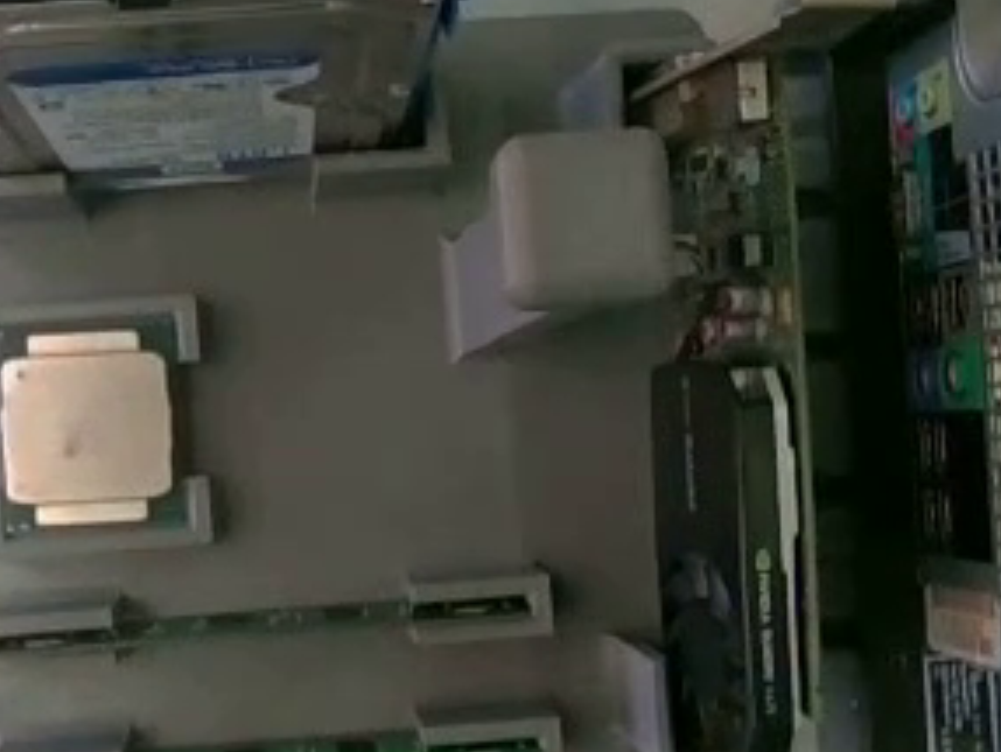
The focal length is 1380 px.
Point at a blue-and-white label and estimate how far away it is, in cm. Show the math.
Location: (204, 113)
Edge pixels: (35, 125), (311, 108)
Size in pixels = √((311 - 35)² + (125 - 108)²) = 277 px
Real size ≈ 5.9 cm
Distance = focal length × real size / size in pixels = 1380 × 5.9 / 277 = 29.4 cm
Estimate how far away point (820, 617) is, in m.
0.379
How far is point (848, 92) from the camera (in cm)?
36.6
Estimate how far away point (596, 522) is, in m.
0.368
